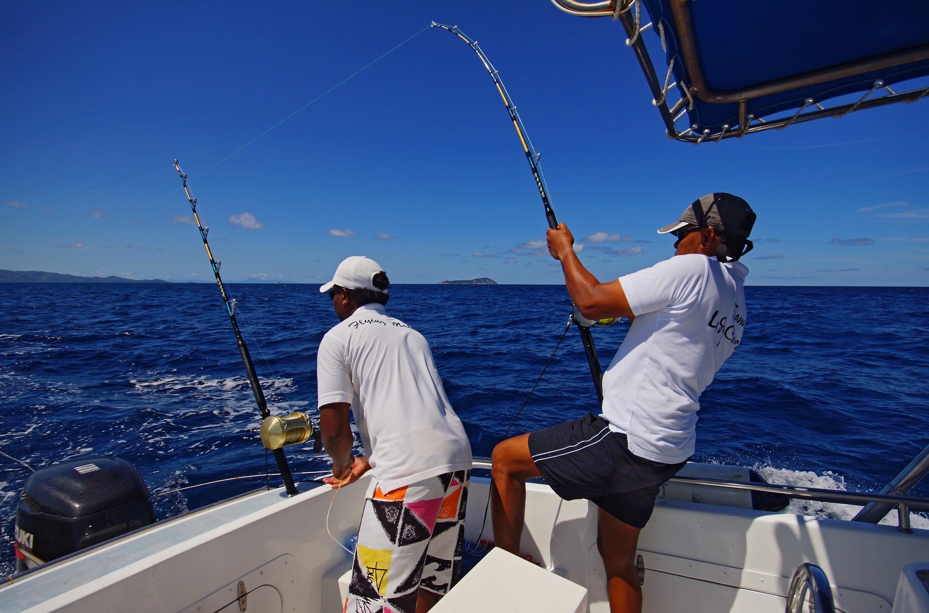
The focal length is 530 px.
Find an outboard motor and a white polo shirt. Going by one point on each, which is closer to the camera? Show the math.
Outboard motor: at (79, 507), depth ≈ 198.3 cm
White polo shirt: at (673, 352), depth ≈ 139.8 cm
Depths: 139.8 < 198.3
Answer: white polo shirt
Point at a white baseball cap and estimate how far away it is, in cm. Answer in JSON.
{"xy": [355, 274], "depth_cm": 162.5}
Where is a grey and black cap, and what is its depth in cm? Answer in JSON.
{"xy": [716, 216], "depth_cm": 145.1}
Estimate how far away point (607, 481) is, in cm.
147.3
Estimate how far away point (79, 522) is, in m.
1.963
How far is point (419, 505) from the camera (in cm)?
142.2
